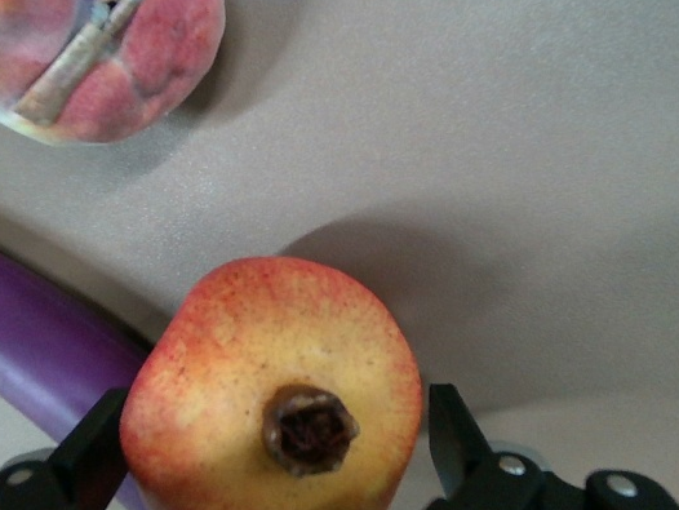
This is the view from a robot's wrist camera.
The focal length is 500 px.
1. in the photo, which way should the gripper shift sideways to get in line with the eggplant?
Left
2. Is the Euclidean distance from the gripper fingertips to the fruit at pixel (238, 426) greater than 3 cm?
Yes
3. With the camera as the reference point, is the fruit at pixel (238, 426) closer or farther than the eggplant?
Closer
